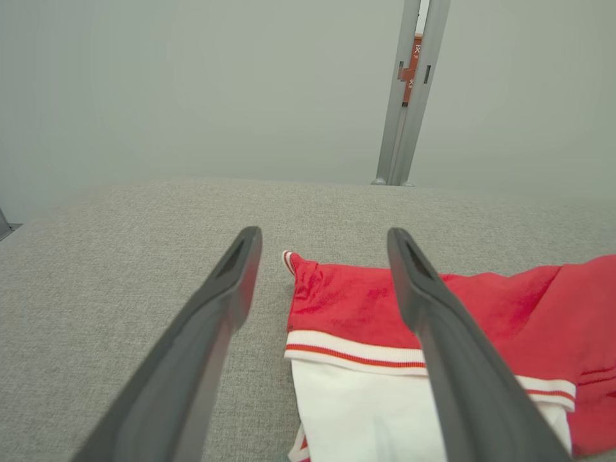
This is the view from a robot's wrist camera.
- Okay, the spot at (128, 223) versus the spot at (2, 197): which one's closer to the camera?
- The spot at (128, 223).
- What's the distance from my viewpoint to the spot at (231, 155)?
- 29.2 inches.
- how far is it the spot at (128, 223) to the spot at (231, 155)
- 17.2 inches.
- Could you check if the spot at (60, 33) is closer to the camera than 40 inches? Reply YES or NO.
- YES.
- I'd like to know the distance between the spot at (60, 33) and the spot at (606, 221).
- 38.6 inches.
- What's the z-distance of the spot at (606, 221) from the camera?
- 15.3 inches.
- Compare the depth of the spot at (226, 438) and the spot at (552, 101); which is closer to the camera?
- The spot at (226, 438).
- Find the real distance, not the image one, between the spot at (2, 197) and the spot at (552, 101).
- 53.2 inches.
